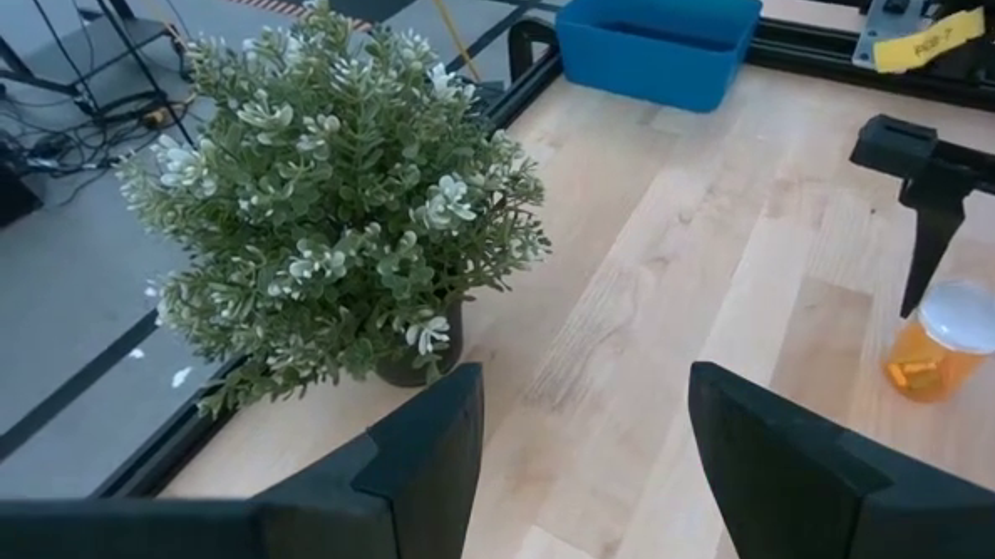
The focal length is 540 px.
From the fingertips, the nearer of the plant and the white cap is the plant.
